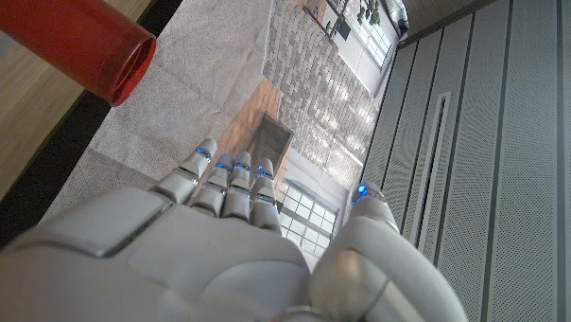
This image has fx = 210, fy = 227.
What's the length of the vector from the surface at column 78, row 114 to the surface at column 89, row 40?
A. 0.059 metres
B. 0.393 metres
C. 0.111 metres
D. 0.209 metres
B

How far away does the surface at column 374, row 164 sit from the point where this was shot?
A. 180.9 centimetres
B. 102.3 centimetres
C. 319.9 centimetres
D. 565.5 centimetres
A

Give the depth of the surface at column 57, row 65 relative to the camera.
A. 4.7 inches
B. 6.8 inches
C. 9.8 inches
B

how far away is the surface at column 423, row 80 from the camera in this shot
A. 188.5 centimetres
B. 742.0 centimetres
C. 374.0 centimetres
A

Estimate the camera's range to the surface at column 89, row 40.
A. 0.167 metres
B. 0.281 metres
A

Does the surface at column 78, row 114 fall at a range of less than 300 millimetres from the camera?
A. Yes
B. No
B

